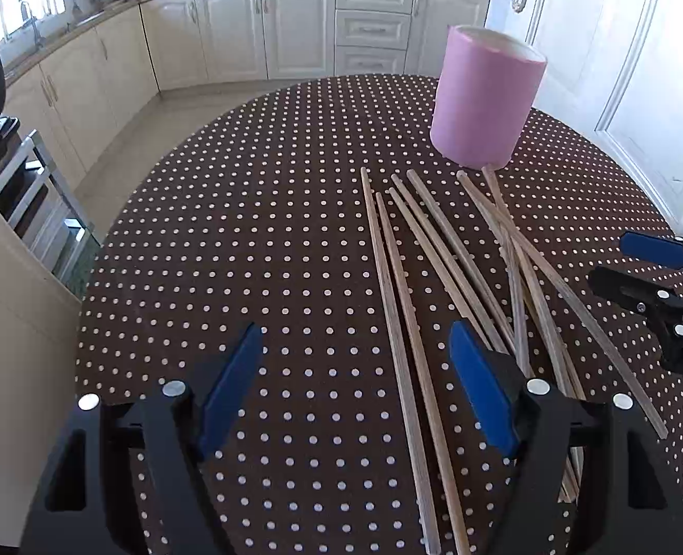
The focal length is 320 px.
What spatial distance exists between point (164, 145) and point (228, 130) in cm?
139.3

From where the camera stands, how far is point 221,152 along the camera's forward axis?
0.798 ft

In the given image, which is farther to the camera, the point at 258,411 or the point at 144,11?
the point at 144,11

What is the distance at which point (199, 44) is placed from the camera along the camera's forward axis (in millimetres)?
1351

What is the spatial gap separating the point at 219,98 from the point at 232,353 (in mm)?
1904

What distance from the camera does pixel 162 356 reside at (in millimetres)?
158

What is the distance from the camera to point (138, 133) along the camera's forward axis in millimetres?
1383

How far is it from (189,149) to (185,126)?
1.486m

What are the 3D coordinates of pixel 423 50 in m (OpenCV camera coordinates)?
(0.434, -1.212, 1.370)

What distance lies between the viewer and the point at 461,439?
13.9cm

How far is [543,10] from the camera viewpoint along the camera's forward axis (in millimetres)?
412

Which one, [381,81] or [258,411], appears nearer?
[258,411]

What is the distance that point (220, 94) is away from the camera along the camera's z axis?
158.0 centimetres

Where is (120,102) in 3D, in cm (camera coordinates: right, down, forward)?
(-123.4, -89.9, 125.0)

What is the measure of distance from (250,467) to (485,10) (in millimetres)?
1903

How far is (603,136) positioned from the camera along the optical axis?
0.386 metres

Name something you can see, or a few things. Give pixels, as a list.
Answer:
- brown polka-dot cloth [250, 232]
- pink cup [484, 97]

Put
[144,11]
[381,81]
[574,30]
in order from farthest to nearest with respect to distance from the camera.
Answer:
[144,11] > [574,30] > [381,81]
